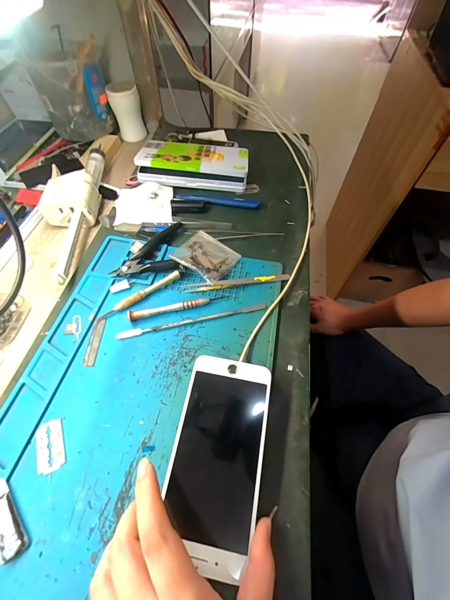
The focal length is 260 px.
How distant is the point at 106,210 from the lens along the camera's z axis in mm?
407

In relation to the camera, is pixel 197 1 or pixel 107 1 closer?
pixel 107 1

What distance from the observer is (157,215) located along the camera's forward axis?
1.264 feet

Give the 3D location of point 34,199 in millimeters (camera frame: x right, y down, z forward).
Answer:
(-291, -153, 405)

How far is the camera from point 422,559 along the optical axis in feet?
0.774

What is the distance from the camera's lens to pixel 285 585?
19.2cm

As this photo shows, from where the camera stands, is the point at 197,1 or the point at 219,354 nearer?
the point at 219,354

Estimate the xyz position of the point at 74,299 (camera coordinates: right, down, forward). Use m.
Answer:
(-0.181, 0.000, 0.317)

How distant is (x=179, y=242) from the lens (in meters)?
0.376

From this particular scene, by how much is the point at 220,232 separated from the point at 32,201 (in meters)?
0.294

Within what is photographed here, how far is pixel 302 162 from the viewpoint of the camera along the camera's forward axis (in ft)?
1.470

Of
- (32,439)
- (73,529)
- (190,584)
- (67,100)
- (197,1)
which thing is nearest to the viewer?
(190,584)

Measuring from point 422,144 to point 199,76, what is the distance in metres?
0.553

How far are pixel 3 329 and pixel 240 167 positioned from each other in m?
0.382

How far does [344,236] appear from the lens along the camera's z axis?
3.896ft

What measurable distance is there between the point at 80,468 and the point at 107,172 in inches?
17.75

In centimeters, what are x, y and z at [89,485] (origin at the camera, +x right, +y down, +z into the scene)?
(-11.4, 15.6, 22.3)

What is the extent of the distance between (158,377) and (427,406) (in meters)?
0.457

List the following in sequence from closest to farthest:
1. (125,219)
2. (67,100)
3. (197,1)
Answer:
(125,219) → (67,100) → (197,1)

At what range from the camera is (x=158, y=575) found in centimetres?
14.7

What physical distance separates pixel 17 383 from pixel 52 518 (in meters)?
0.127

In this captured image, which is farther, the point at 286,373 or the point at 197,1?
the point at 197,1

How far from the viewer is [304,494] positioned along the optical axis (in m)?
0.220
